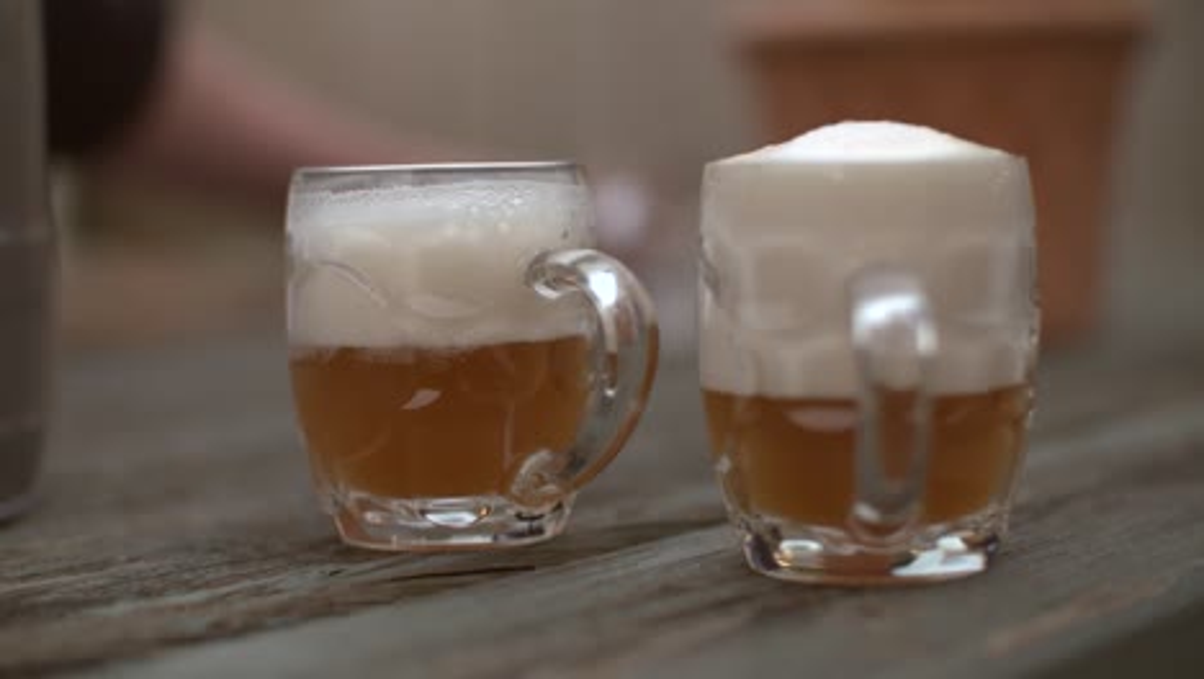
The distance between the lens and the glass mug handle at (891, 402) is 64cm.
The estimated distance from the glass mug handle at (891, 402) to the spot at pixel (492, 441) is 13cm.
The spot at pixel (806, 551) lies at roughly 69cm from the camera.
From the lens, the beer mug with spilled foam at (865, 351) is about 64cm away.
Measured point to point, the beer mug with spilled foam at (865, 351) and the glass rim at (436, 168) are 14cm apart.
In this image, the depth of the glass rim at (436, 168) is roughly 73cm.
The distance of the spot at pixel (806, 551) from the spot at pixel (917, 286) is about 8cm.
